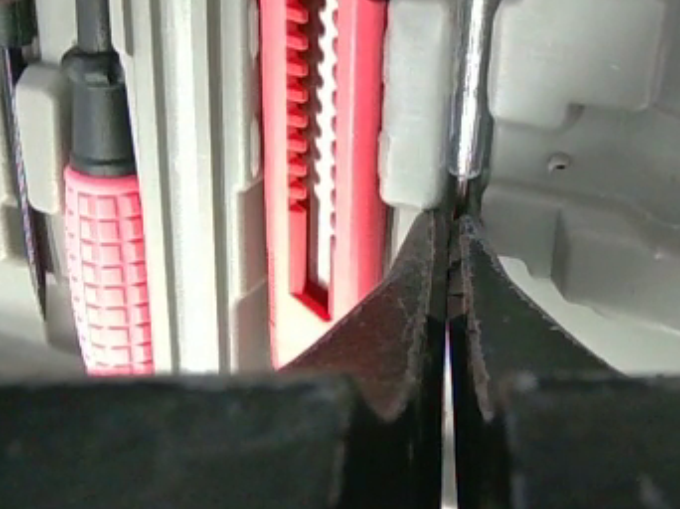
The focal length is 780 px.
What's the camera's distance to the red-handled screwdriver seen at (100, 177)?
159 mm
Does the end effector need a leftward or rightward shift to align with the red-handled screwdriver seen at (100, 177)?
left
